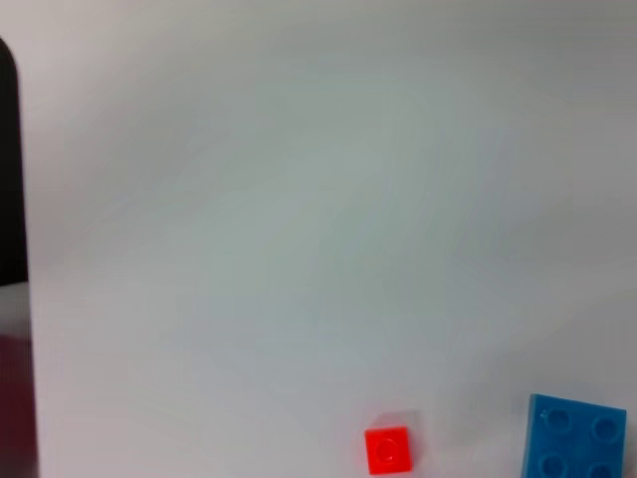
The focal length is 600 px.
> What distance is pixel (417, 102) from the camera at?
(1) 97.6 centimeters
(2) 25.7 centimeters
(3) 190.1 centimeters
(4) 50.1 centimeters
(2) 25.7 centimeters
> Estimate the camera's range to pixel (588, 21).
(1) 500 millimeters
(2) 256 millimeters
(2) 256 millimeters
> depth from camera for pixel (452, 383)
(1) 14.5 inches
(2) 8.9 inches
(2) 8.9 inches
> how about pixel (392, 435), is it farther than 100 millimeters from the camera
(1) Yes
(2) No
(1) Yes
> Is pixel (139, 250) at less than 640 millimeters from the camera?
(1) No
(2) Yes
(2) Yes
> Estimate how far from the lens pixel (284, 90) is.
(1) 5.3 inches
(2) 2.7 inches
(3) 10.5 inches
(3) 10.5 inches
